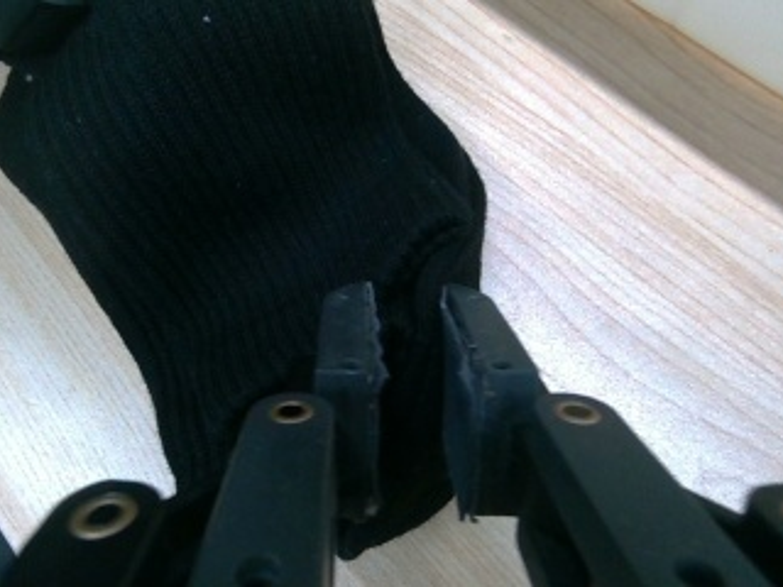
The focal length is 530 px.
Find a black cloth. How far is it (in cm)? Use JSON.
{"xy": [243, 172], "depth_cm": 9.9}
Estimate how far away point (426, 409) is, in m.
0.09
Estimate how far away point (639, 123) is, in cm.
13.5
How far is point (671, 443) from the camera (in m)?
0.12
